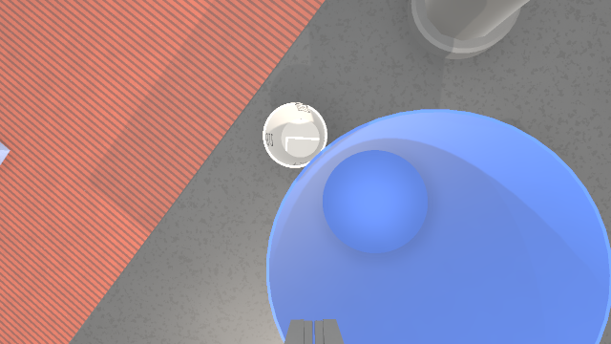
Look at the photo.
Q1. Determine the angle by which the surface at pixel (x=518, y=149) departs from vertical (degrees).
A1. 1

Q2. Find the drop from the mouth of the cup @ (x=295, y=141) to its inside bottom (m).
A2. 0.037

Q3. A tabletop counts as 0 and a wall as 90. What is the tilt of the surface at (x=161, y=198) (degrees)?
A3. 0

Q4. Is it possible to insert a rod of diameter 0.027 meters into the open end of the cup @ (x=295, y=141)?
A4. Yes

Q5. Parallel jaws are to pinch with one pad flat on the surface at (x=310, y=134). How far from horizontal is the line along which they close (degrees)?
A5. 90

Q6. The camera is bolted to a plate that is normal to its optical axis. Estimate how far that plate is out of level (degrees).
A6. 7

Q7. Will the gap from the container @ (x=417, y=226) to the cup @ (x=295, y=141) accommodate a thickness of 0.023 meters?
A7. No

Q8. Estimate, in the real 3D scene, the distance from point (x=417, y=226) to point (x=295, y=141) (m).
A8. 0.139

